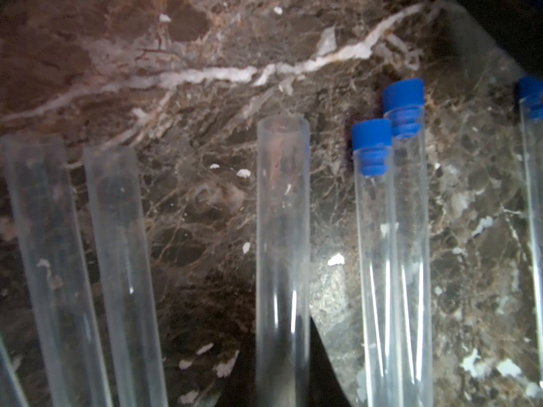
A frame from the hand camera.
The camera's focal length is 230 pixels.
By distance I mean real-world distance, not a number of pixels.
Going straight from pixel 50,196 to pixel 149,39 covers 66 mm.
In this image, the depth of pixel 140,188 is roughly 90 mm.
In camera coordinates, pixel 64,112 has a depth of 86 mm.
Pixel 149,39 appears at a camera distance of 89 mm.
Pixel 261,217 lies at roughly 97 mm from the camera.
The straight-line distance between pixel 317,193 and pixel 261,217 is 27 mm.
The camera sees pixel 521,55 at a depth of 75 mm.
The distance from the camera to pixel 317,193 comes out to 101 mm.
